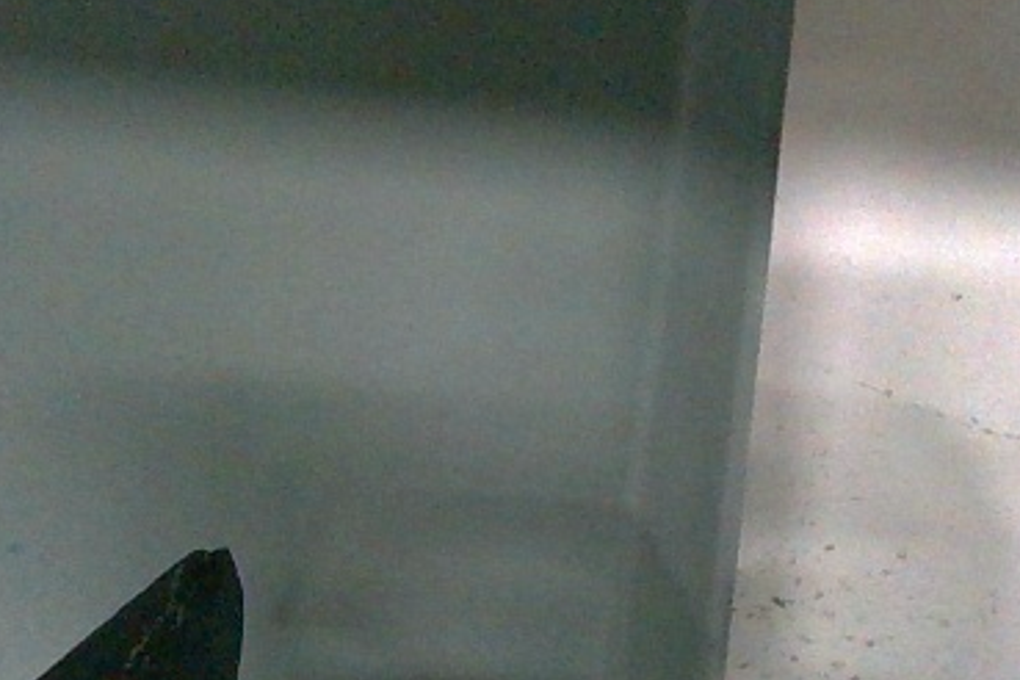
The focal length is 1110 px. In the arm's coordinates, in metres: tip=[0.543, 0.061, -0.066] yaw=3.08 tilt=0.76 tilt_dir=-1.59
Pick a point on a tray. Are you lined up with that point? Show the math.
Tray: pixel (175, 200)
Spot straight below the gripper: (673, 579)
Error right in the image ≈ -0.052 m
Error up in the image ≈ 0.038 m
Image right, in the arm's axes = (cos(yaw), sin(yaw)) = (cos(3.08), sin(3.08)) = (-0.998, 0.062)
Image up, in the arm's axes = (-sin(yaw), cos(yaw)) = (-0.062, -0.998)
Move = error right * image right + error up * image up = -0.052 * (-0.998, 0.062) + 0.038 * (-0.062, -0.998) = (0.050, -0.041) m
Goal = tip + move = (0.543, 0.061) + (0.050, -0.041) = (0.593, 0.020) m
Distance to move = sqrt(0.050^2 + (-0.041)^2) = 0.065 m
Lined up (within 0.02 m)? 0.065 >= 0.02, so no
